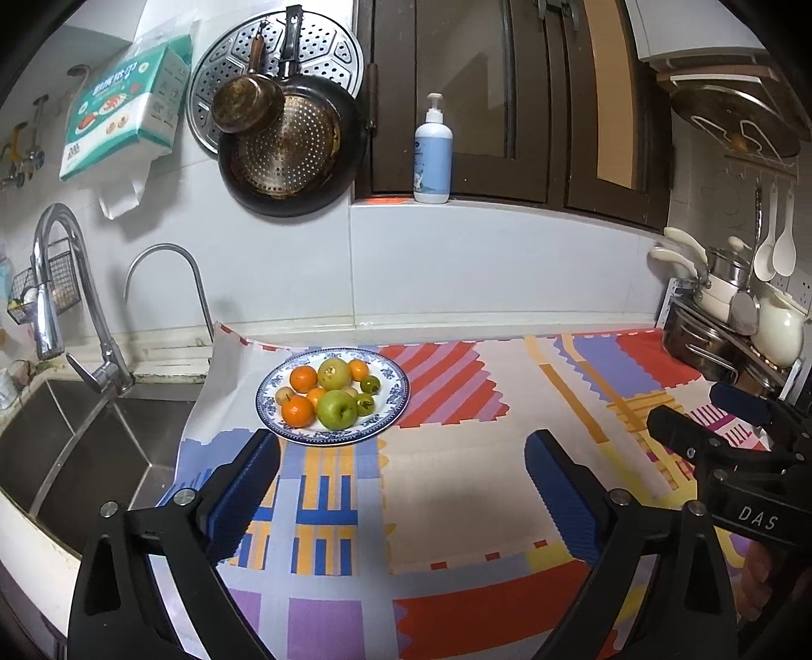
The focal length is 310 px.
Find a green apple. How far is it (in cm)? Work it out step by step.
Location: (336, 411)
Edge pixels: (333, 390), (339, 430)
Apparent size = √((339 − 333)² + (430 − 390)²) = 40 px
Real size ≈ 4.8 cm
Distance = focal length × real size / apparent size = 310 × 4.8 / 40 = 37.2 cm
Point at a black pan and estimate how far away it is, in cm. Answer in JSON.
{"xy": [289, 170], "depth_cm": 36.0}
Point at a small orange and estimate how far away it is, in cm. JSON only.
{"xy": [297, 411], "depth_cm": 35.5}
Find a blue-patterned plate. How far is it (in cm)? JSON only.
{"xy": [393, 397], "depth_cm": 41.9}
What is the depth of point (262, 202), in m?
0.389
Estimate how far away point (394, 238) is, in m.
0.468
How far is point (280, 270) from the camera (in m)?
0.473
